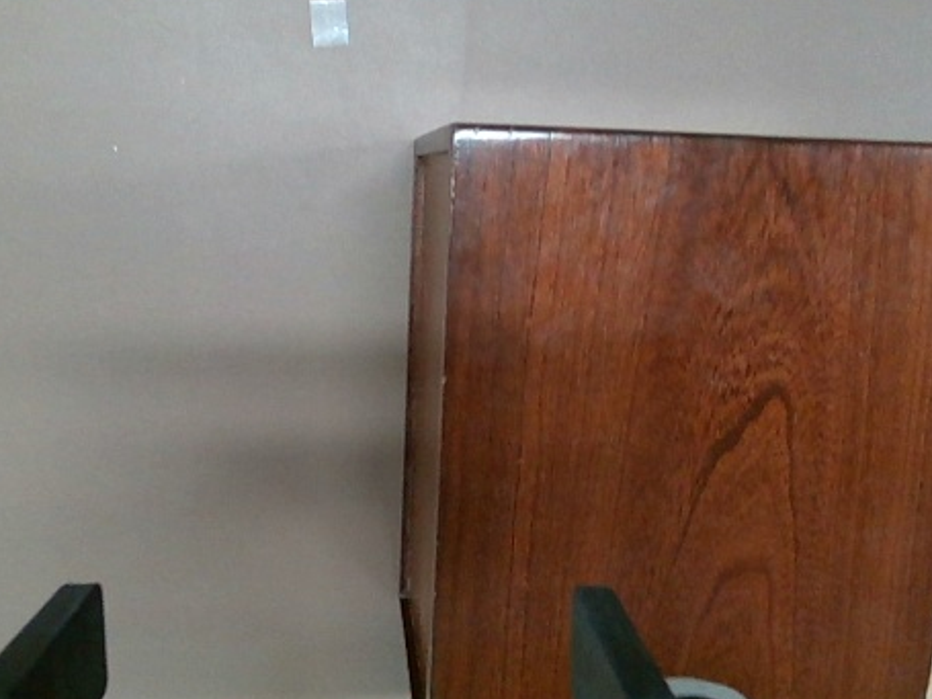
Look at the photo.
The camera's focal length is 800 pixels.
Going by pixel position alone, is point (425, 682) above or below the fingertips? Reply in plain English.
Point (425, 682) appears below the fingertips in the camera image.
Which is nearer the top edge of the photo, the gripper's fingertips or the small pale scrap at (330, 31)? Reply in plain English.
The small pale scrap at (330, 31) is nearer the top of the photo than the gripper's fingertips.
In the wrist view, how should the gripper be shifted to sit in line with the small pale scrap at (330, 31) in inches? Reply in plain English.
Just 1.2 inches left and 8.4 inches up.
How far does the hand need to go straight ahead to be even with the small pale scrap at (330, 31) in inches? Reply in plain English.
15.4 inches or so.
